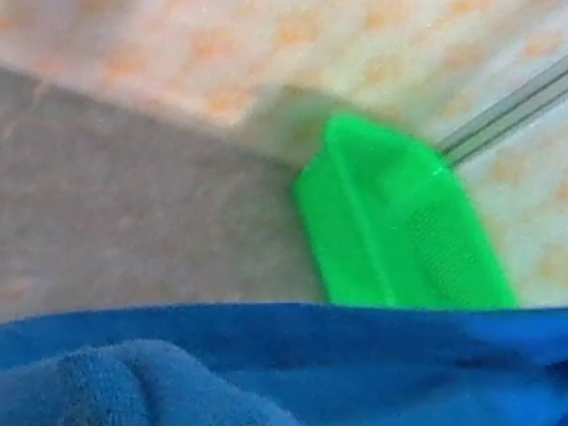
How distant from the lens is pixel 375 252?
794mm

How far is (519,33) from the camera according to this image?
90.5 centimetres

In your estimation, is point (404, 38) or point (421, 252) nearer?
point (404, 38)

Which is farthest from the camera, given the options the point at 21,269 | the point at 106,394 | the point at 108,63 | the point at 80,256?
the point at 108,63

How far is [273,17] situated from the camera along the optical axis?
30.90 inches

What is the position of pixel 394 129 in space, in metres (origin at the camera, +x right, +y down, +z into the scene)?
(0.142, -0.110, 1.016)

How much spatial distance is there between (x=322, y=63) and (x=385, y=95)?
11.8 cm

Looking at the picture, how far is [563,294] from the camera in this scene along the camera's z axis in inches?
36.98

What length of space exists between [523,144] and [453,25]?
0.220m

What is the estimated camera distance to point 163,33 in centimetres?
76.1

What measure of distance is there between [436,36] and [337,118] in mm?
141

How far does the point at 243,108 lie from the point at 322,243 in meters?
0.186

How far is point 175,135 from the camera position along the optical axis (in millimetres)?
832

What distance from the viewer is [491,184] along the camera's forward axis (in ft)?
3.390

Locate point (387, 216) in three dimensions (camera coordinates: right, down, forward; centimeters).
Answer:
(13.5, 0.4, 104.6)

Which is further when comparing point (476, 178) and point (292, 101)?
point (476, 178)

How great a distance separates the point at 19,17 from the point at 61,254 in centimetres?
24.4

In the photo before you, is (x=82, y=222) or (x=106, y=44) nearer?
(x=82, y=222)

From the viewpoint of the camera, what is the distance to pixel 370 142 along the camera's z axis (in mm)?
963

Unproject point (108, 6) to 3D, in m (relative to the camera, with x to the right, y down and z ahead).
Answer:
(-0.171, -0.204, 0.710)

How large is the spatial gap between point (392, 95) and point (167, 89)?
0.944 feet

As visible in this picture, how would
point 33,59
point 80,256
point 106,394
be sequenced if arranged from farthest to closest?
1. point 33,59
2. point 80,256
3. point 106,394

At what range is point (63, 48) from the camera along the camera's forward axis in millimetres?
739
